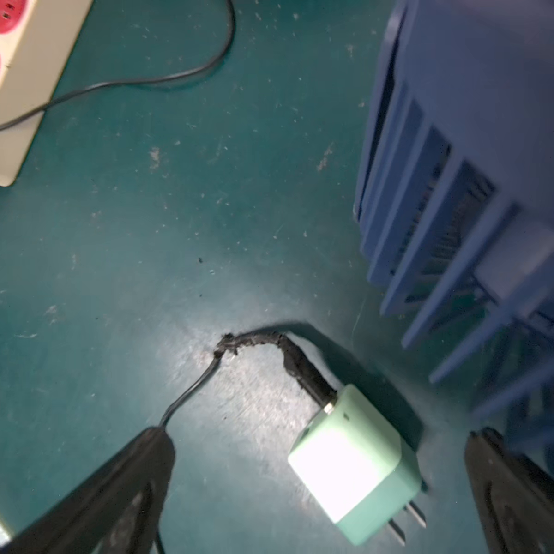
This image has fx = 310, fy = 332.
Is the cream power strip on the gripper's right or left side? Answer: From what I can see, left.
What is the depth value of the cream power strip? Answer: 20.9 cm.
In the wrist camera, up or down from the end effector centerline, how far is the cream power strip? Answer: Approximately 12.7 cm up.
